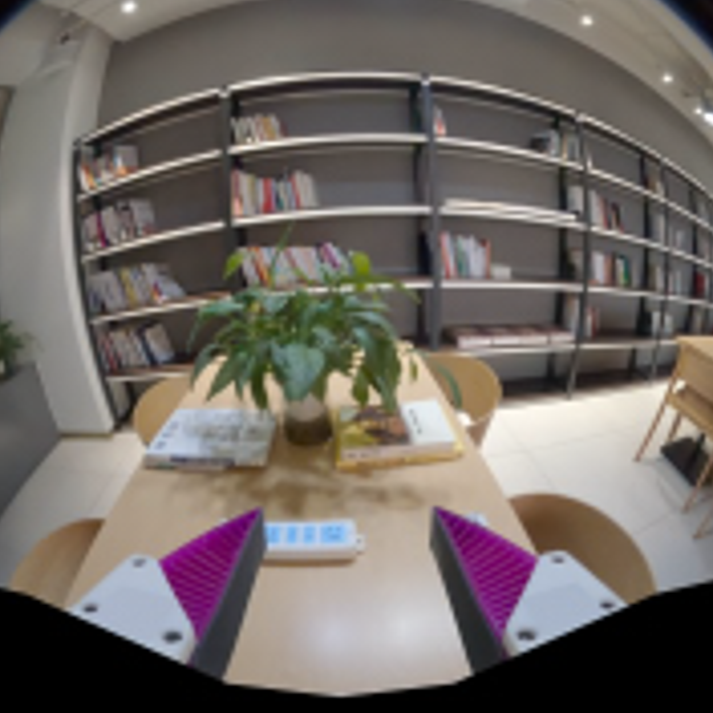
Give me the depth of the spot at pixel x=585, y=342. Roughly 212.9 centimeters from the viewpoint.
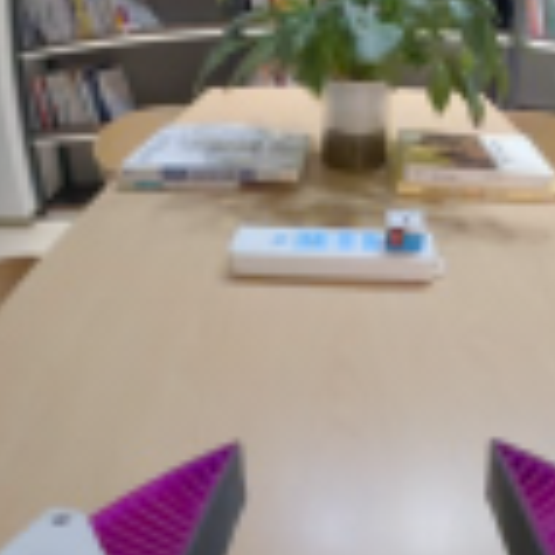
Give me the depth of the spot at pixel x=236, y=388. Roughly 38.4 centimeters from the viewpoint.
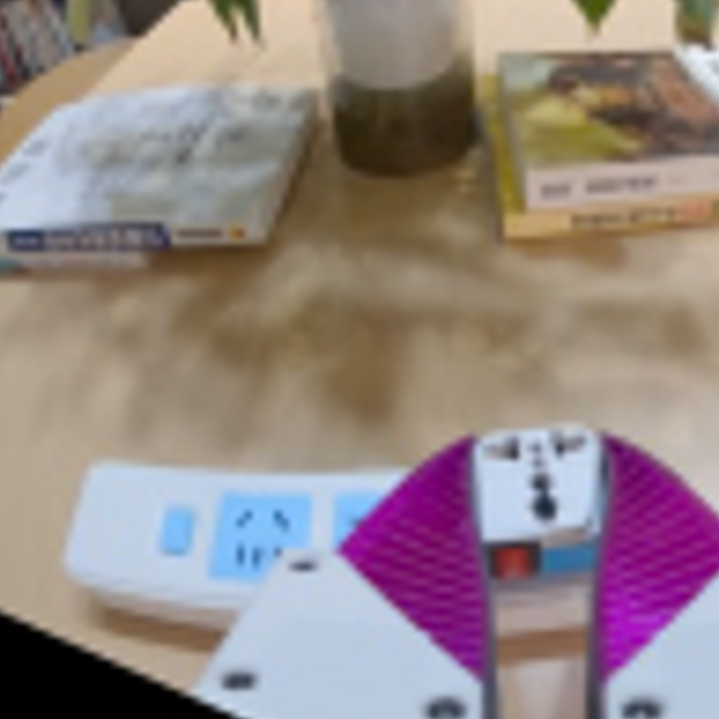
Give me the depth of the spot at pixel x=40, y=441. Roughly 29.3 centimeters from the viewpoint.
